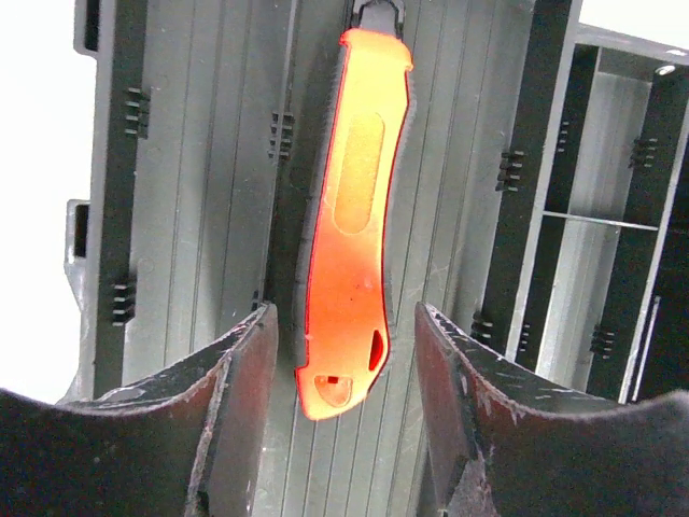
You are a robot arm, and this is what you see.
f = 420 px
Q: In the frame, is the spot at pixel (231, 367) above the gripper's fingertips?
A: no
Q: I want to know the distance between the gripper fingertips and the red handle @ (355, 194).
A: 4.3 cm
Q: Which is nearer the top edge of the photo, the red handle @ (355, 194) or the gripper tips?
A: the red handle @ (355, 194)
